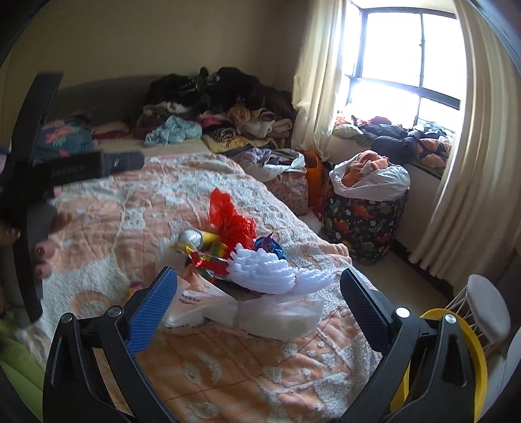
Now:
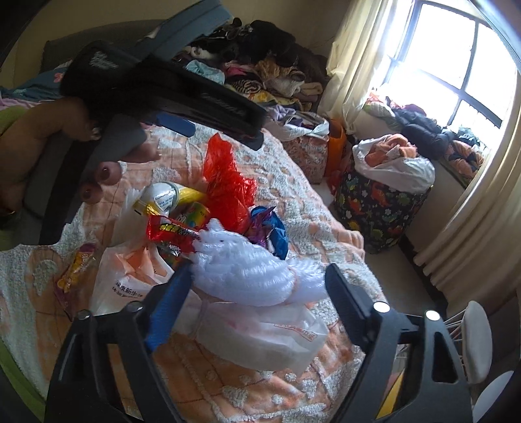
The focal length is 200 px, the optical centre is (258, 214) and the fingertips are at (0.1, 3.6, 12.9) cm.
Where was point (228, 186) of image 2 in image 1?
[236, 226]
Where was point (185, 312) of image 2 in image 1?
[228, 309]
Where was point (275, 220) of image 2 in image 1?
[274, 244]
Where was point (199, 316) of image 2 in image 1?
[239, 310]
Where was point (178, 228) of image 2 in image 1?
[211, 258]
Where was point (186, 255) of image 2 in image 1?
[218, 276]
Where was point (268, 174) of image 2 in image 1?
[260, 214]
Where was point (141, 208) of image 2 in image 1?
[181, 248]
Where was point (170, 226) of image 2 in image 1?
[206, 257]
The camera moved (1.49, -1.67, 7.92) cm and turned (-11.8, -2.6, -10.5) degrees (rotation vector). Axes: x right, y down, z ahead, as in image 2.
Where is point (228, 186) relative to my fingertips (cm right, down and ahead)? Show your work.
Match in image 1: (236, 226)
Lens distortion: small
Without the rotation = (236, 226) rotated by (11.8, 2.6, 10.5) degrees = (247, 181)
Parallax in x = 247 - 228 = 19 px
Pixels from centre = 247 - 258 = -11 px
Depth = (focal length · move right - pixels from centre · move ahead) / parallax = (200 · 1.49 - (-11) · 7.92) / 19 = (298 - (-87.12)) / 19 = 385.12 / 19 = 20.3 cm
Right of the camera ≈ -3.2 cm
Down from the camera ≈ -2.9 cm
From the fingertips = (right, down, depth) - fingertips = (-3.2, -2.9, 20.3) - (0.1, 3.6, 12.9) = (-3.3, -6.5, 7.4) cm
Between the fingers? no
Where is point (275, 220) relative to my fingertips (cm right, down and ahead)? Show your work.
Match in image 1: (274, 244)
Lens distortion: small
Without the rotation = (274, 244) rotated by (11.8, 2.6, 10.5) degrees = (281, 206)
Parallax in y = 206 - 220 = -14 px
Pixels from centre = 206 - 214 = -8 px
Depth = (focal length · move down - pixels from centre · move ahead) / parallax = (200 · (-1.67) - (-8) · 7.92) / (-14) = (-334 - (-63.36)) / (-14) = -270.64 / (-14) = 19.3 cm
Right of the camera = (x - centre x) · depth / focal length = (275 - 258) · 19.3 / 200 = 1.6 cm
Down from the camera = (y - centre y) · depth / focal length = (220 - 214) · 19.3 / 200 = 0.6 cm
From the fingertips = (right, down, depth) - fingertips = (1.6, 0.6, 19.3) - (0.1, 3.6, 12.9) = (1.5, -3.0, 6.4) cm
Between the fingers? no
